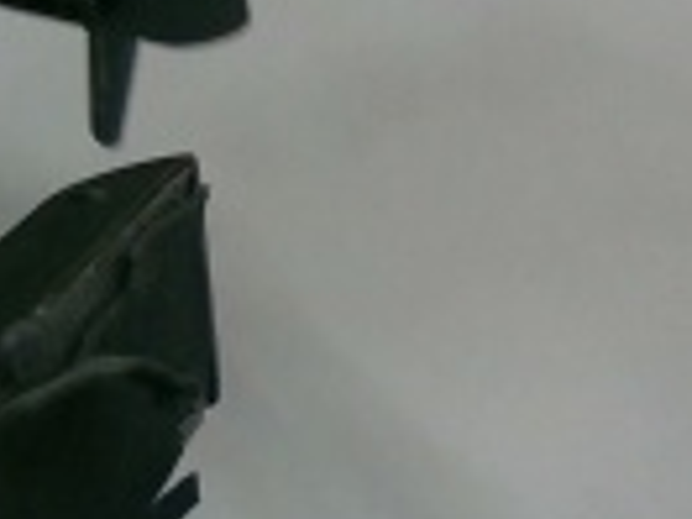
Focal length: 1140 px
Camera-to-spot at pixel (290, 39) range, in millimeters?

approximately 371 millimeters

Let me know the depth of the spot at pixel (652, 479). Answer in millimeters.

approximately 226 millimeters

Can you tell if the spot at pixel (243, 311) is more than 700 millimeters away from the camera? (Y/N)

N

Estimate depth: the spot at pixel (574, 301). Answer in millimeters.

approximately 260 millimeters

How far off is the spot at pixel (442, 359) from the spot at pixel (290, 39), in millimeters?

approximately 145 millimeters

